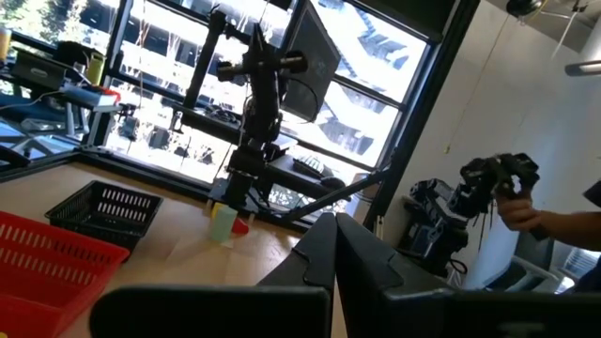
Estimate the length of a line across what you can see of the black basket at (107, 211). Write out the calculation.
Physical size: about 12.6 cm
Edges: (67, 198), (149, 225)
Size in pixels = sqrt((149 - 67)^2 + (225 - 198)^2) = 86 px
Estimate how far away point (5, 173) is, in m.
0.506
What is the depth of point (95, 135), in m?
2.176
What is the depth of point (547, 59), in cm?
301.9
